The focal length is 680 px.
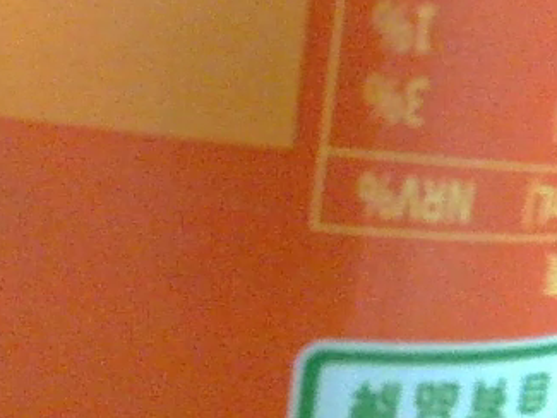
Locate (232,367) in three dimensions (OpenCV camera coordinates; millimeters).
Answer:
(-3, 11, 46)

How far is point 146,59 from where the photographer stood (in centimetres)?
4.5

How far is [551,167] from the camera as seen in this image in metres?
0.052

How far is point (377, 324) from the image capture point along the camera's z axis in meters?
0.048

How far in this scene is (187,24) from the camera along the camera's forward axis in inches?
1.74

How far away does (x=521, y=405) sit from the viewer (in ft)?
0.178

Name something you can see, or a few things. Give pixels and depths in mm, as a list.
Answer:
- orange label (249,199): 45 mm

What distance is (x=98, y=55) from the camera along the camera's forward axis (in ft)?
0.148

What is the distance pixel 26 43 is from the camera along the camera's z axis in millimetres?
47

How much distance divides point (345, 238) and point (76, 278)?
0.75 inches

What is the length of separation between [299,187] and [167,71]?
1.2 cm

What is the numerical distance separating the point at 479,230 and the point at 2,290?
0.035 m

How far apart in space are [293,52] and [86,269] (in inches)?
0.81

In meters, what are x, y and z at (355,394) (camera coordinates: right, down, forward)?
(0.005, 0.013, 0.048)

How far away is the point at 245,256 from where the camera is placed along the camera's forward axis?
0.149 ft
